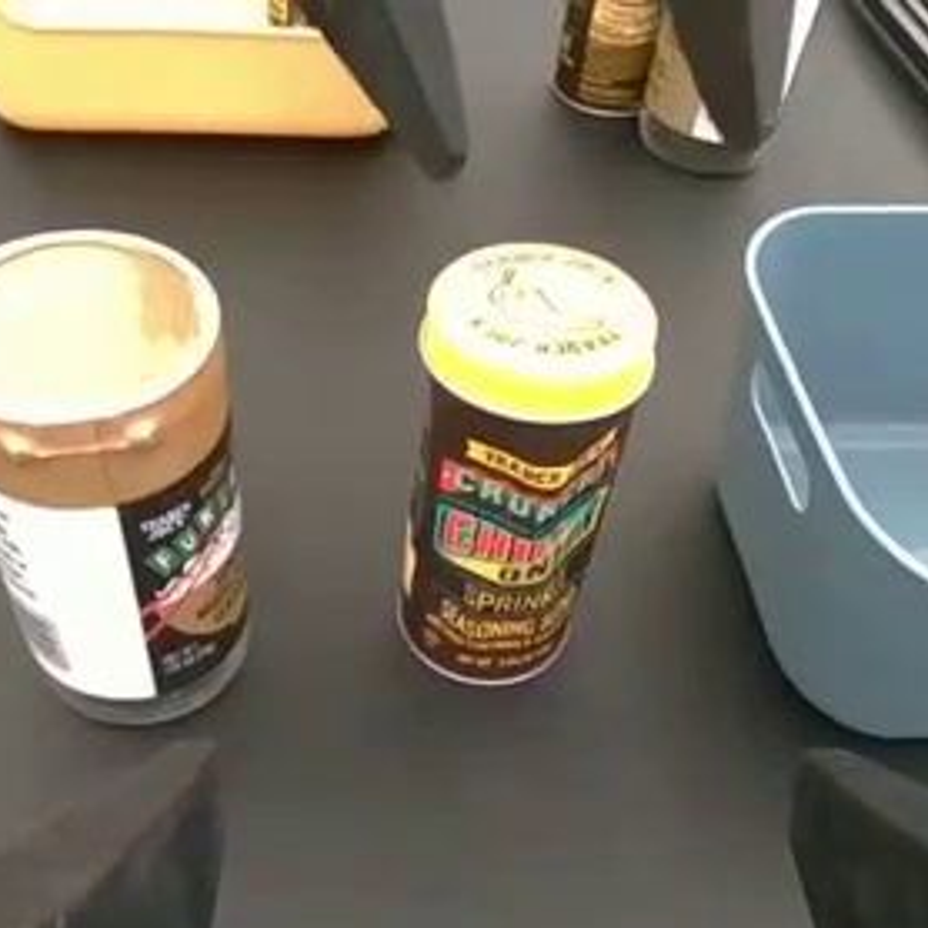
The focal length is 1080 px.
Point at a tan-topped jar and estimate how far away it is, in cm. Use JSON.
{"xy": [75, 469], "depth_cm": 20.1}
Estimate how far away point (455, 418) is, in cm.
23.0
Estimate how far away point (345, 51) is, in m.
0.185
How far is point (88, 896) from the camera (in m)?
0.072
